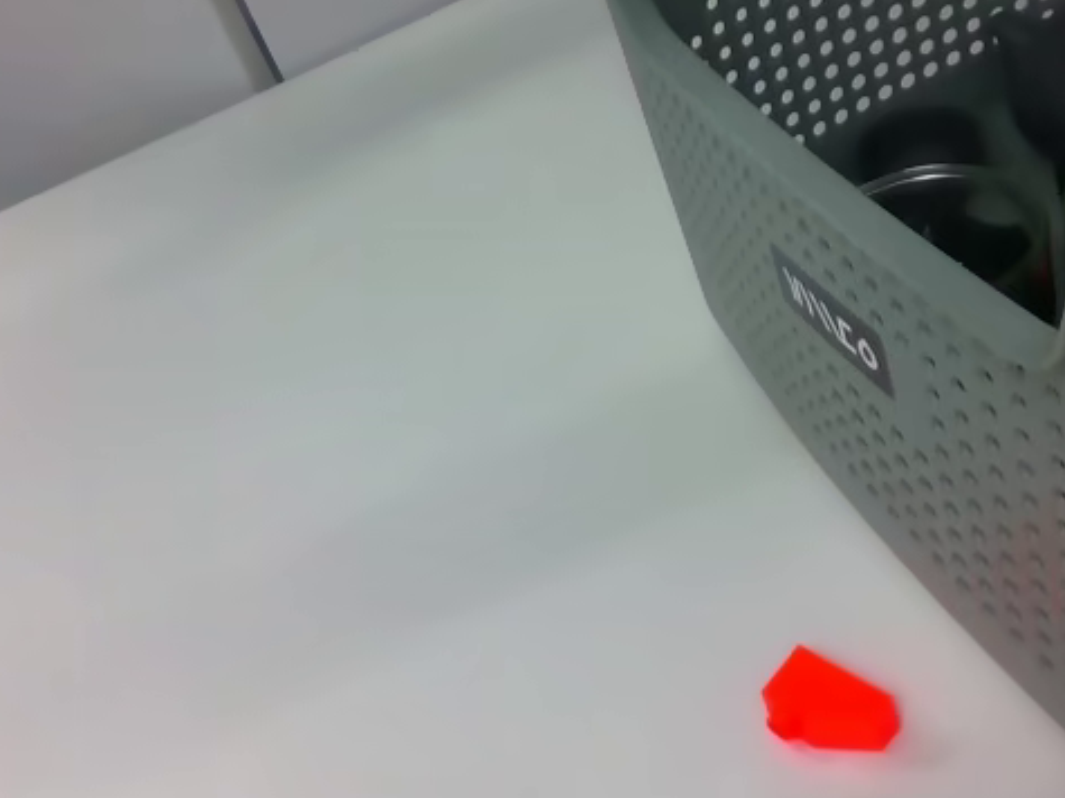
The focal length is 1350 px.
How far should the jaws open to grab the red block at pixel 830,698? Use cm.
roughly 2.3 centimetres

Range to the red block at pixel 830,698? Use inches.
roughly 14.7 inches

